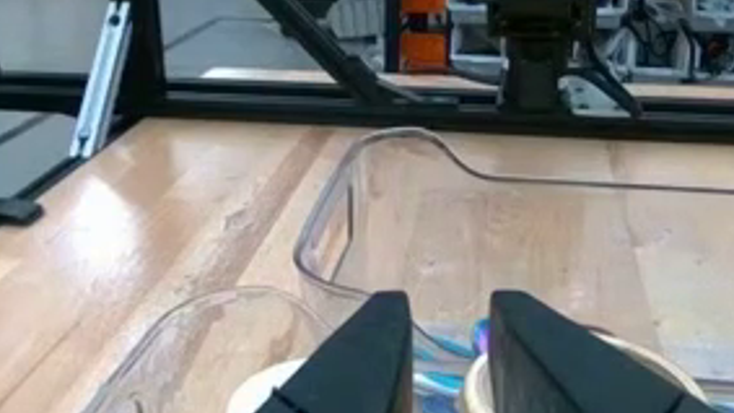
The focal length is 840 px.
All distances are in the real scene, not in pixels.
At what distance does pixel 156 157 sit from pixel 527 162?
29.5 centimetres

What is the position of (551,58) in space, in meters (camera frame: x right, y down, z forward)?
(0.155, -0.126, 0.707)

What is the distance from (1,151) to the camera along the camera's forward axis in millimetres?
2907

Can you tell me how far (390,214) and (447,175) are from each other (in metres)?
0.08

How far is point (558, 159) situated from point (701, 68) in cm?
168.0

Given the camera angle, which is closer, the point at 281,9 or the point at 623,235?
the point at 623,235

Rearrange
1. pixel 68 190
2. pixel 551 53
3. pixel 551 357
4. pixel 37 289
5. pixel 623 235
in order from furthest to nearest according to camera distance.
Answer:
pixel 551 53, pixel 68 190, pixel 623 235, pixel 37 289, pixel 551 357

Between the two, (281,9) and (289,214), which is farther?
(281,9)

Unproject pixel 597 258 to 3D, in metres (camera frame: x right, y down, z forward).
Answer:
(0.140, 0.031, 0.514)

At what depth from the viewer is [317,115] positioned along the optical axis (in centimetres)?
74.2

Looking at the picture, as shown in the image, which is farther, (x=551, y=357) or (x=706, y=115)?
(x=706, y=115)

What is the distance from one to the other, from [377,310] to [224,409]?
30.0 centimetres

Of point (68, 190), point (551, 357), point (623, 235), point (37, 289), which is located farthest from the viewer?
point (68, 190)

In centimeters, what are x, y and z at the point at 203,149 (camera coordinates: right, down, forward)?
(-13.5, -4.8, 69.1)

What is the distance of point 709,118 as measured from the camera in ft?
2.31

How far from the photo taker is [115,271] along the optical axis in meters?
0.50

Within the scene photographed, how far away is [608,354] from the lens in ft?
0.28

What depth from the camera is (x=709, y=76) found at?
2145mm

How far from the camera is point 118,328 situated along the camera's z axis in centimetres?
44.4

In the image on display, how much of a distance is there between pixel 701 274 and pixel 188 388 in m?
0.30

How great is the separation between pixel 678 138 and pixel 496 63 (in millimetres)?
178

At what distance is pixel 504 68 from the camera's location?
0.73 metres

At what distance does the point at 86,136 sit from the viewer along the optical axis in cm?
68.3
